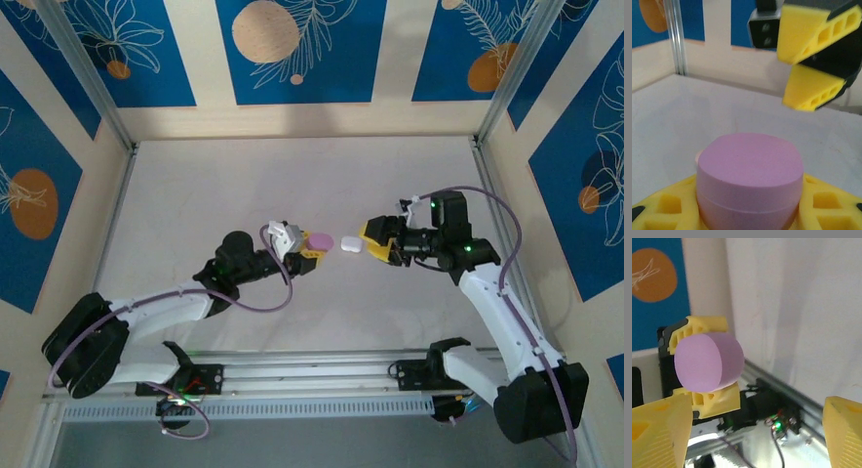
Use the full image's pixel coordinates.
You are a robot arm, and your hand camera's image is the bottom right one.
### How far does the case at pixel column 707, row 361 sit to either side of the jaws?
1.2 in left, more or less.

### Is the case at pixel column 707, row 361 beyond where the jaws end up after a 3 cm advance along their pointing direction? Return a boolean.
true

